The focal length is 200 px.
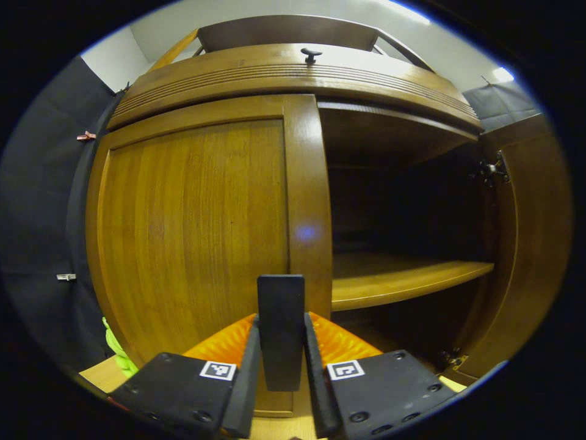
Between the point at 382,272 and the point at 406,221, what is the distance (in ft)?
0.966

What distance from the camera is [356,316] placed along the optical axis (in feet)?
1.749

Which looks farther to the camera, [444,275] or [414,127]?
[414,127]

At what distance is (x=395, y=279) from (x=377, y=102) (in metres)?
0.241

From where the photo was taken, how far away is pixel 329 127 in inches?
9.76

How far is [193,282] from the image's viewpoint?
0.163 metres

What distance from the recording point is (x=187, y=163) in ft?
0.546

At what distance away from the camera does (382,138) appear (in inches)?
10.85

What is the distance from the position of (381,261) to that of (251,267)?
0.244 m

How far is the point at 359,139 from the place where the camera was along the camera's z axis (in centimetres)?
28.9

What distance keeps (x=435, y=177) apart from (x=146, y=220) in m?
0.486

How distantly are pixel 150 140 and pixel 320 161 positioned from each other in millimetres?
192

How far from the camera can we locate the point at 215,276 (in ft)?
0.543

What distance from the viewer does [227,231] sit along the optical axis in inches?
6.63

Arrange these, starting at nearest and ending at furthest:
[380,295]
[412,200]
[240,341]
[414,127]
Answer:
[240,341]
[380,295]
[414,127]
[412,200]

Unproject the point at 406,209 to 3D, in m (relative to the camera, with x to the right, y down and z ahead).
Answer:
(0.300, -0.033, 0.451)

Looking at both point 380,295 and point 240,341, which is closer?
point 240,341

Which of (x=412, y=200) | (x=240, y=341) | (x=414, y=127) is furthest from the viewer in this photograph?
(x=412, y=200)

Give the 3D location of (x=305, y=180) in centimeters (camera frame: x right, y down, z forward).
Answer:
(1.1, -4.0, 16.9)

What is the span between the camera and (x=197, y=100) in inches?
6.63

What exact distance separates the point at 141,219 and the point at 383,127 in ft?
1.094

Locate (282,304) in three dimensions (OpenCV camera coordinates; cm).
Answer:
(-0.6, 6.2, 11.7)

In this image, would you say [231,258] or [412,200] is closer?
[231,258]
